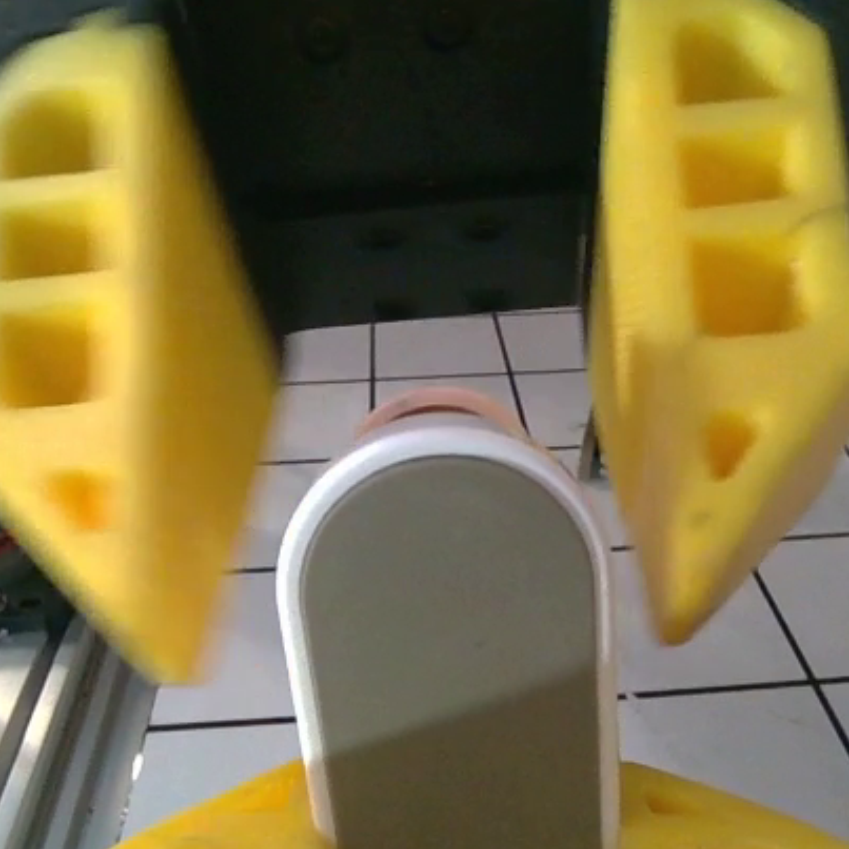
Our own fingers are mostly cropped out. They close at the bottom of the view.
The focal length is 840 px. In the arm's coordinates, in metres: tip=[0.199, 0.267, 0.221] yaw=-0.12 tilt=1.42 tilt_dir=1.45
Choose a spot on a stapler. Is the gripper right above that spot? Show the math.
Stapler: pixel (447, 685)
Where the gripper would land: (475, 811)
Error right in the picture: about -0.004 m
Error up in the picture: about -0.012 m, ignoring height (the point only appears above the landing spot because of the viewpoint)
Picture right, in the arm's axes = (cos(yaw), sin(yaw)) = (cos(-0.12), sin(-0.12)) = (0.993, -0.120)
Picture up, in the arm's axes = (-sin(yaw), cos(yaw)) = (0.120, 0.993)
Move = error right * picture right + error up * picture up = -0.004 * (0.993, -0.120) + (-0.012) * (0.120, 0.993) = (-0.005, -0.011) m
Target = tip + move = (0.199, 0.267) + (-0.005, -0.011) = (0.194, 0.256) m
Distance to move = sqrt((-0.005)^2 + (-0.011)^2) = 0.012 m
Lined up (within 0.02 m)? 0.012 < 0.02, so yes
